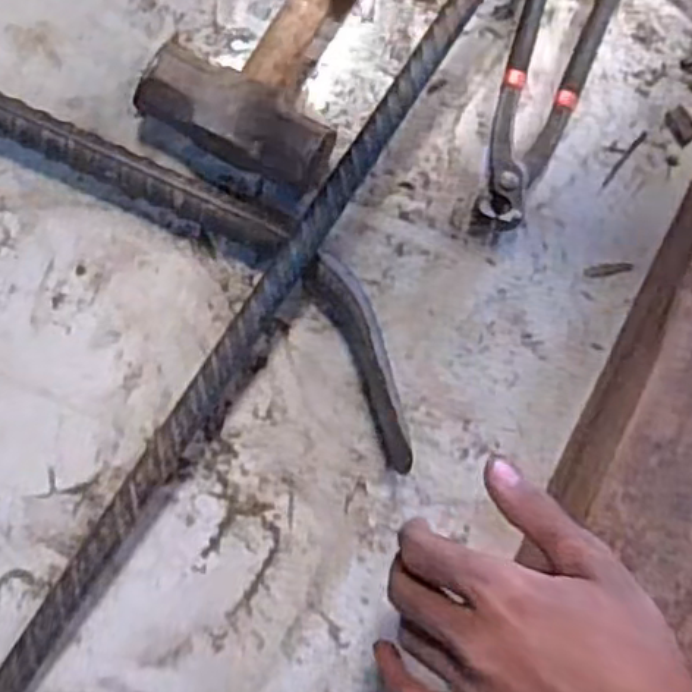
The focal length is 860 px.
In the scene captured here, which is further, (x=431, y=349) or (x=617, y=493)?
(x=431, y=349)

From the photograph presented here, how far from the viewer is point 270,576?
0.506m

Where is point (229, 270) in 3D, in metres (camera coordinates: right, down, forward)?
(-0.073, -0.048, 0.524)

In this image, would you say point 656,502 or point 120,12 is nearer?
point 656,502

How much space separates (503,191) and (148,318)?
231mm

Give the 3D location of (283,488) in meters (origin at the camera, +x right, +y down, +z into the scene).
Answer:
(-0.037, 0.079, 0.513)

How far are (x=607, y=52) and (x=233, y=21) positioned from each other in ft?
0.825

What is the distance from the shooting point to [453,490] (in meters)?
0.521

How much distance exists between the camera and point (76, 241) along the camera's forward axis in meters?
0.518

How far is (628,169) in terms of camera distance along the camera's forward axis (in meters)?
0.551

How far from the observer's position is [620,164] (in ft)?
1.806

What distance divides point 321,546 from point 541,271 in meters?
0.211

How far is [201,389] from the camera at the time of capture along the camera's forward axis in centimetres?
47.6

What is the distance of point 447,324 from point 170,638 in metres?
0.237

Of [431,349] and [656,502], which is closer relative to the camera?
[656,502]

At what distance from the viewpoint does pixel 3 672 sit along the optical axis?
1.589 feet

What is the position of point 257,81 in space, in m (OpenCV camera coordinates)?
(-0.054, -0.160, 0.495)

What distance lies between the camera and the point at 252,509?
20.08 inches

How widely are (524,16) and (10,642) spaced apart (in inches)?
19.36

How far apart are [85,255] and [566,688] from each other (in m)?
0.346

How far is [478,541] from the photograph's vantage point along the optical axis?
0.515m
